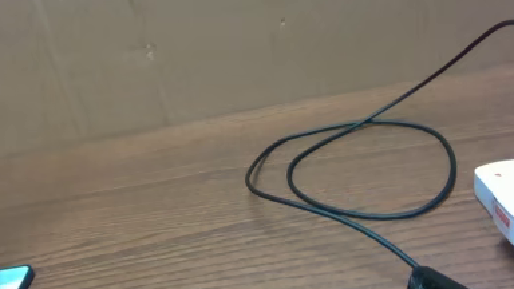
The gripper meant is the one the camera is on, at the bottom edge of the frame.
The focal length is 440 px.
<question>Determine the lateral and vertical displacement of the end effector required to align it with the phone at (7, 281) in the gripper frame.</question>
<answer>17.9 cm to the left, then 23.0 cm down.</answer>
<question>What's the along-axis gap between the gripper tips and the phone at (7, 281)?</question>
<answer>~23.8 cm.</answer>
